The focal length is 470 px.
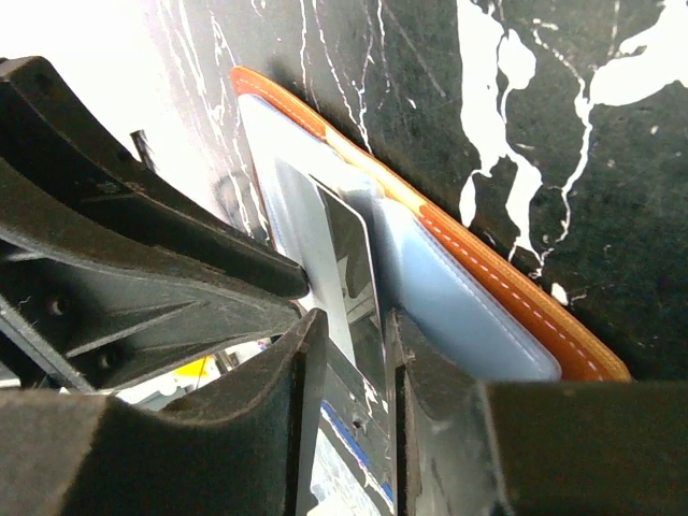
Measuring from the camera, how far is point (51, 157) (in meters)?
0.160

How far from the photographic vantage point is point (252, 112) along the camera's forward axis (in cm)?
16.2

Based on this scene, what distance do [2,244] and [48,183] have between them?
30mm

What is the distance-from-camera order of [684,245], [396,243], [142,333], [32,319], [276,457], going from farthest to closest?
[142,333], [32,319], [396,243], [276,457], [684,245]

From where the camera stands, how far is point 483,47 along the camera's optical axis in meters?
0.079

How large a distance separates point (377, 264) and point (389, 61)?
5.6cm

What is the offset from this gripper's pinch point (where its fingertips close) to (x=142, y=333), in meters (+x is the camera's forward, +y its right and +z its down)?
(0.028, -0.077, 0.009)

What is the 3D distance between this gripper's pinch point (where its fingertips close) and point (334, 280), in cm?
2.0

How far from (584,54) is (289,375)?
0.083 m

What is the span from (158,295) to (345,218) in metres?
0.074

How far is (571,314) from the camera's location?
3.39 inches

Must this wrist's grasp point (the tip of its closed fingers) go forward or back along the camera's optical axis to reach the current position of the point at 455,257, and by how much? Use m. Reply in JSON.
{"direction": "back", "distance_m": 0.043}

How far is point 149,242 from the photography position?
175 mm

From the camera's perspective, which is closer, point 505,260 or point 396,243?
point 505,260

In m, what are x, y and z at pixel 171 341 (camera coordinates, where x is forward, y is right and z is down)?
(0.180, -0.064, 0.031)

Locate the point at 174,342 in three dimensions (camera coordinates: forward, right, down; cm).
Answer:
(18.0, -6.3, 3.2)

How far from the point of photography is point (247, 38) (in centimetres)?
16.9

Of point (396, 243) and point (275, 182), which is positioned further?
point (275, 182)

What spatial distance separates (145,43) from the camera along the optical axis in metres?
0.333

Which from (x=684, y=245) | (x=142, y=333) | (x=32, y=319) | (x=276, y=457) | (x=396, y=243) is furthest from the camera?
(x=142, y=333)

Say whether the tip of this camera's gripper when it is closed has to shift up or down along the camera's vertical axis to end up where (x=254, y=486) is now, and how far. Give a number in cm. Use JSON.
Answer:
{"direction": "down", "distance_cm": 1.7}

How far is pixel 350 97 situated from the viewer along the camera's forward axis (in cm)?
12.4

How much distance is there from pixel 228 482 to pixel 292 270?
0.128 metres

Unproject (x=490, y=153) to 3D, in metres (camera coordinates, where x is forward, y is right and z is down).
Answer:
(0.088, 0.028, -0.020)

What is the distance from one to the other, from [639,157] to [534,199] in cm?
2.1

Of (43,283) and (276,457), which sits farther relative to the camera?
(43,283)

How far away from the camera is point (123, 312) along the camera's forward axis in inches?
6.61
